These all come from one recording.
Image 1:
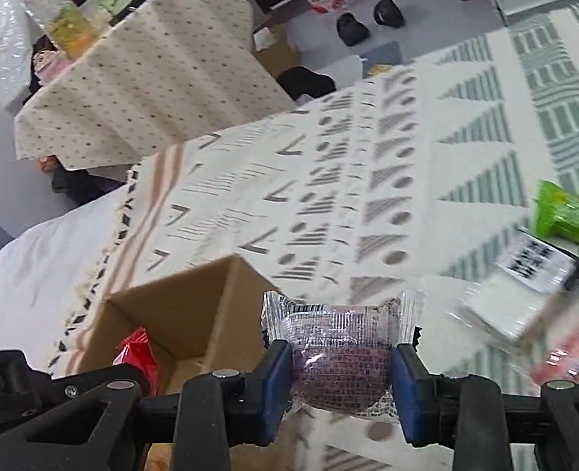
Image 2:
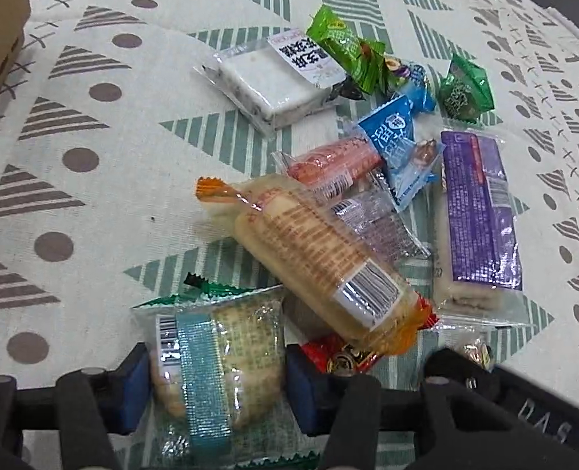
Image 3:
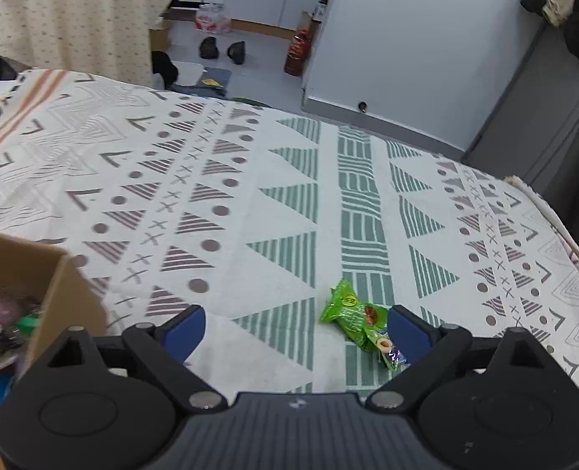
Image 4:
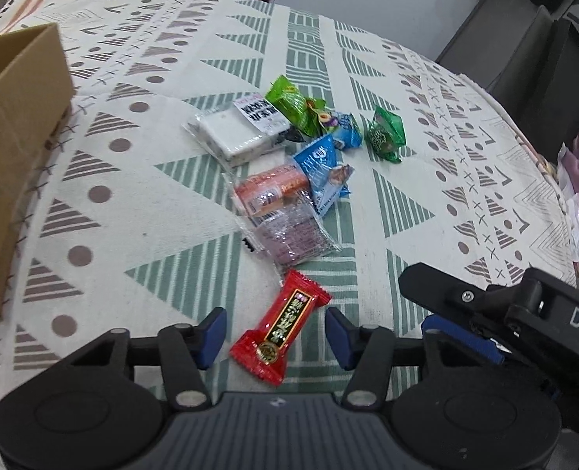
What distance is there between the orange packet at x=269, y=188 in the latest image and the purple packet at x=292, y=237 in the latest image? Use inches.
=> The distance separating the orange packet at x=269, y=188 in the latest image and the purple packet at x=292, y=237 in the latest image is roughly 1.6in.
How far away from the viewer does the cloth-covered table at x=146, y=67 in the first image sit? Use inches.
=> The cloth-covered table at x=146, y=67 in the first image lies at roughly 33.1in from the camera.
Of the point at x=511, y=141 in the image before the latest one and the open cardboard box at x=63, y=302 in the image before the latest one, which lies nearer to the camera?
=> Of the point at x=511, y=141 in the image before the latest one and the open cardboard box at x=63, y=302 in the image before the latest one, the one in front from the camera's view is the open cardboard box at x=63, y=302 in the image before the latest one.
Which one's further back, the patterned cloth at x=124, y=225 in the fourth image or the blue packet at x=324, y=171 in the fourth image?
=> When the patterned cloth at x=124, y=225 in the fourth image and the blue packet at x=324, y=171 in the fourth image are compared by camera distance, the farther is the blue packet.
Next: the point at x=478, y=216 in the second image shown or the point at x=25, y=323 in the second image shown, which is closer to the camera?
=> Comparing how far the point at x=478, y=216 in the second image shown and the point at x=25, y=323 in the second image shown are from the camera, the nearer is the point at x=25, y=323 in the second image shown.
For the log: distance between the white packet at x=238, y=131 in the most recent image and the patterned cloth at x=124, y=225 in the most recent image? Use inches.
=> The distance from the white packet at x=238, y=131 in the most recent image to the patterned cloth at x=124, y=225 in the most recent image is 4.2in.
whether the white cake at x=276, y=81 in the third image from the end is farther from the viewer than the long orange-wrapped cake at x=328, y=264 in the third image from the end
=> yes
